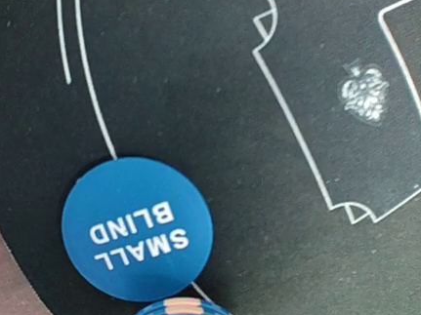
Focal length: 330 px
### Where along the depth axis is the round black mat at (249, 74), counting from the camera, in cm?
The depth is 10.1 centimeters.

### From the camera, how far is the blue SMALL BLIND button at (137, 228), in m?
Roughly 0.099 meters.

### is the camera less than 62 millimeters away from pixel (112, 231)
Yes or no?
no

